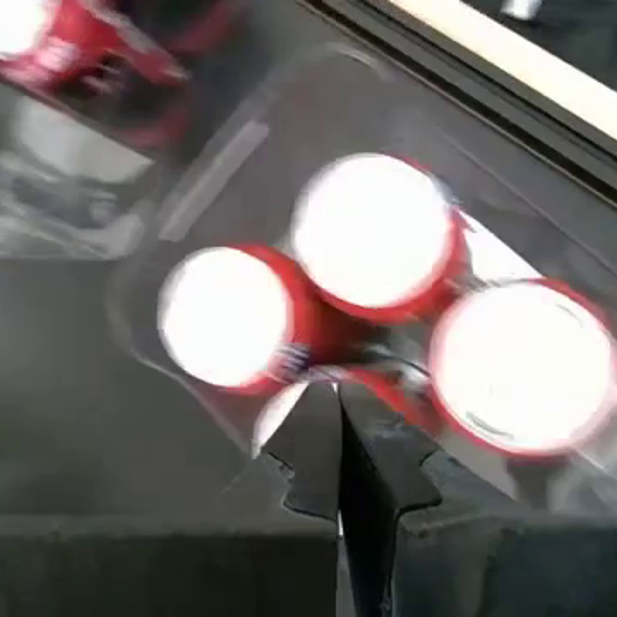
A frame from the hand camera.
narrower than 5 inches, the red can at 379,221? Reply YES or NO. YES
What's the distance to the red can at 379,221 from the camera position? 7.9 inches
